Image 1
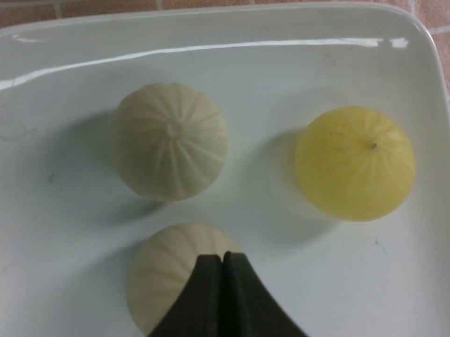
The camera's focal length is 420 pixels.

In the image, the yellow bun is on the right.
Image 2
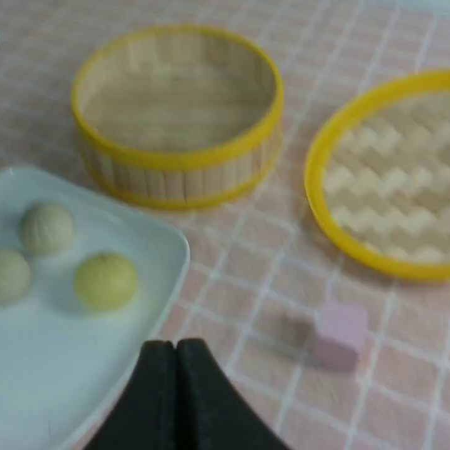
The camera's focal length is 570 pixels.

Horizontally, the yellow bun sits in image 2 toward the left.
